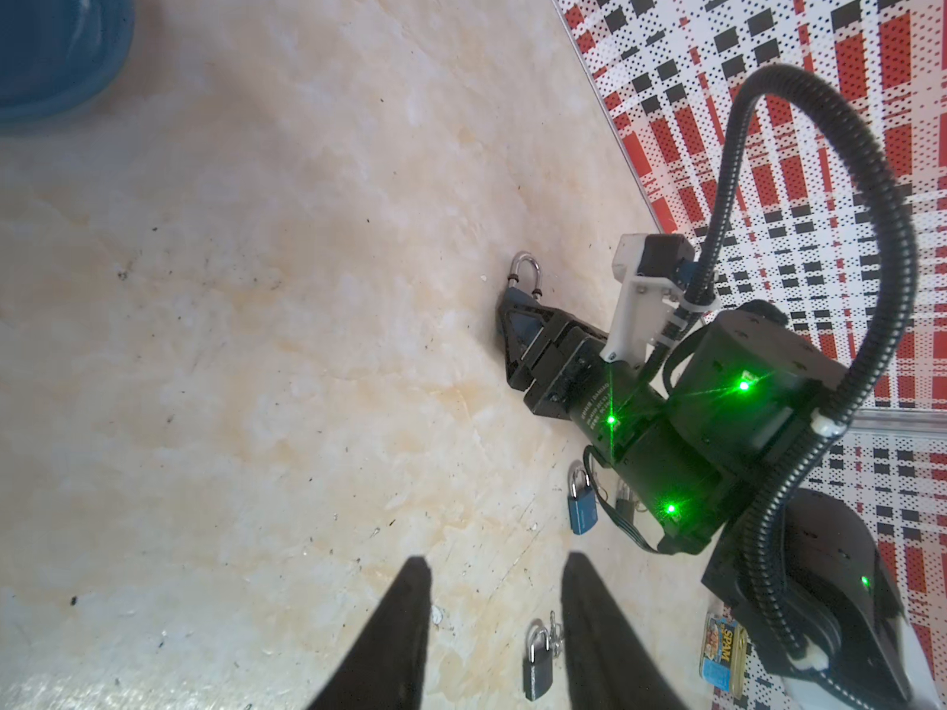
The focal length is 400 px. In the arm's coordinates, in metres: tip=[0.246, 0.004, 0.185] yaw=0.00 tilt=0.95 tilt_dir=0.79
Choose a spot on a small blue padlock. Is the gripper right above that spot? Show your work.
Small blue padlock: pixel (580, 501)
Spot straight below the gripper: (260, 488)
Offset right in the picture ≈ 0.295 m
Offset up in the picture ≈ -0.045 m
Picture right, in the arm's axes = (cos(yaw), sin(yaw)) = (cos(0.00), sin(0.00)) = (1.000, 0.000)
Picture up, in the arm's axes = (-sin(yaw), cos(yaw)) = (0.000, 1.000)
Move = offset right · picture right + offset up · picture up = 0.295 · (1.000, 0.000) + (-0.045) · (0.000, 1.000) = (0.295, -0.045) m
Target = tip + move = (0.246, 0.004) + (0.295, -0.045) = (0.541, -0.041) m
Length of the move = √(0.295² + (-0.045)²) = 0.298 m
Lined up (within 0.02 m)? 0.298 ≥ 0.02, so no
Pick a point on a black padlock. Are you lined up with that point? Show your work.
Black padlock: pixel (537, 659)
Spot straight below the gripper: (260, 488)
Offset right in the picture ≈ 0.242 m
Offset up in the picture ≈ -0.170 m
Picture right, in the arm's axes = (cos(yaw), sin(yaw)) = (cos(0.00), sin(0.00)) = (1.000, 0.000)
Picture up, in the arm's axes = (-sin(yaw), cos(yaw)) = (0.000, 1.000)
Move = offset right · picture right + offset up · picture up = 0.242 · (1.000, 0.000) + (-0.170) · (0.000, 1.000) = (0.242, -0.170) m
Target = tip + move = (0.246, 0.004) + (0.242, -0.170) = (0.488, -0.166) m
Length of the move = √(0.242² + (-0.170)²) = 0.296 m
Lined up (within 0.02 m)? 0.296 ≥ 0.02, so no
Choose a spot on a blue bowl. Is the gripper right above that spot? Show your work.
Blue bowl: pixel (35, 52)
Spot straight below the gripper: (260, 488)
Offset right in the picture ≈ -0.099 m
Offset up in the picture ≈ 0.173 m
Picture right, in the arm's axes = (cos(yaw), sin(yaw)) = (cos(0.00), sin(0.00)) = (1.000, 0.000)
Picture up, in the arm's axes = (-sin(yaw), cos(yaw)) = (0.000, 1.000)
Move = offset right · picture right + offset up · picture up = -0.099 · (1.000, 0.000) + 0.173 · (0.000, 1.000) = (-0.099, 0.173) m
Target = tip + move = (0.246, 0.004) + (-0.099, 0.173) = (0.147, 0.177) m
Length of the move = √((-0.099)² + 0.173²) = 0.199 m
Lined up (within 0.02 m)? 0.199 ≥ 0.02, so no
